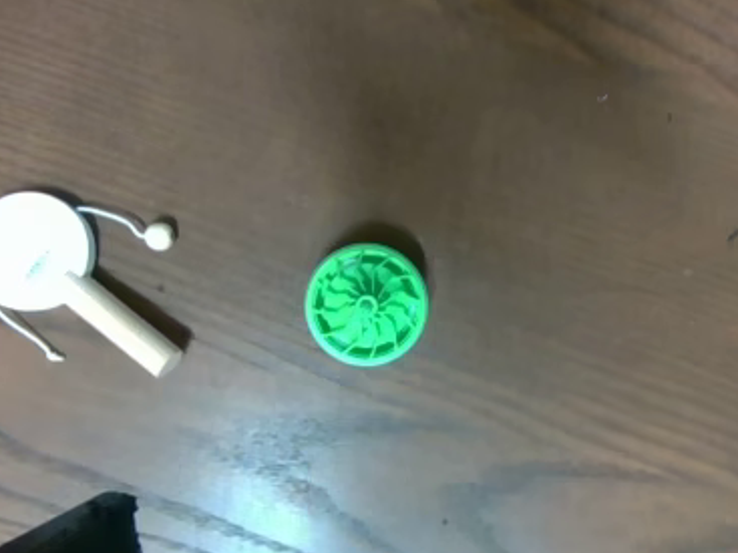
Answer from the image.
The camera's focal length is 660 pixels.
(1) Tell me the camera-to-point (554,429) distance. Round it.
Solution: about 12 inches
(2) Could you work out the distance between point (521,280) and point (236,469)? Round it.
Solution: about 6 inches
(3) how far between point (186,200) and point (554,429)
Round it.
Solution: about 8 inches
